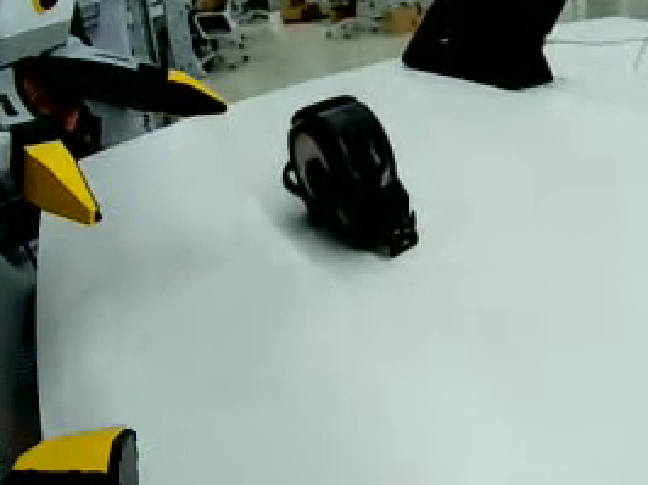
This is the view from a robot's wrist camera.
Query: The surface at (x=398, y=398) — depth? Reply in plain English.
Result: The surface at (x=398, y=398) appears at a camera distance of 22.7 centimetres.
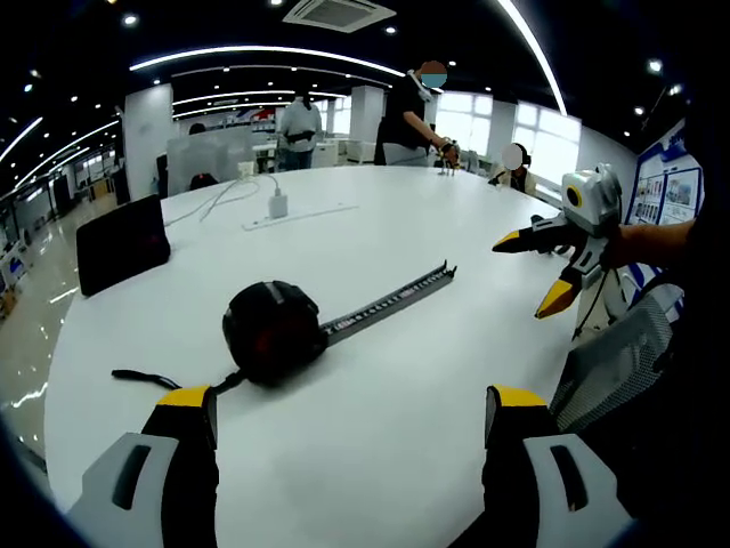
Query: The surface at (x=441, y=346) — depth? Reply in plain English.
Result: The surface at (x=441, y=346) appears at a camera distance of 26.4 centimetres.
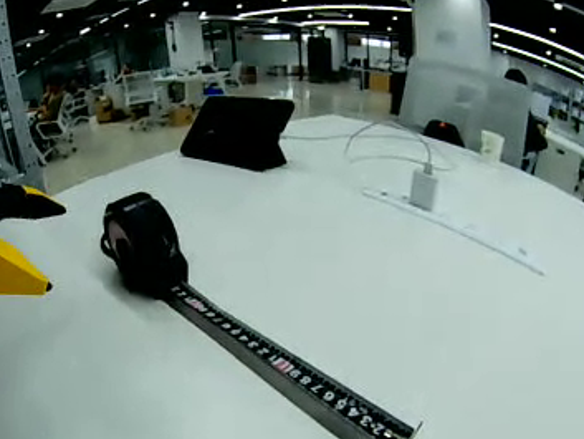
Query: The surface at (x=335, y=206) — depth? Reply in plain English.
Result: The surface at (x=335, y=206) appears at a camera distance of 48.6 centimetres.
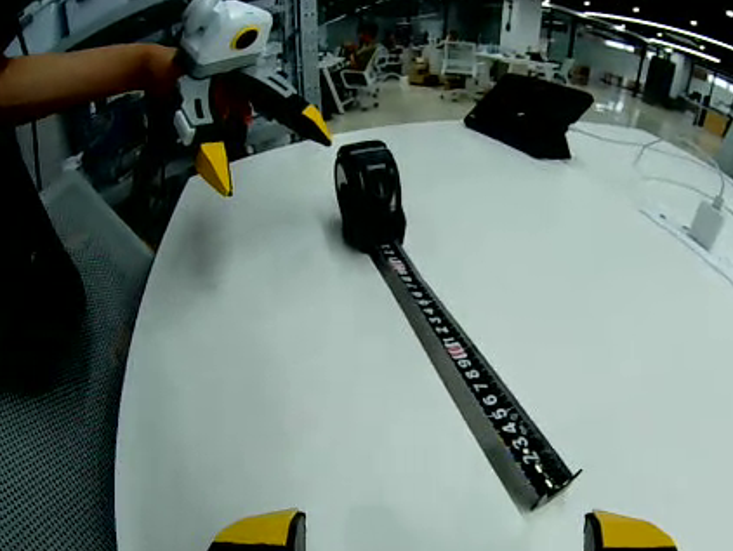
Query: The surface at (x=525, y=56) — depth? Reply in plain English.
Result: The surface at (x=525, y=56) appears at a camera distance of 426.2 centimetres.
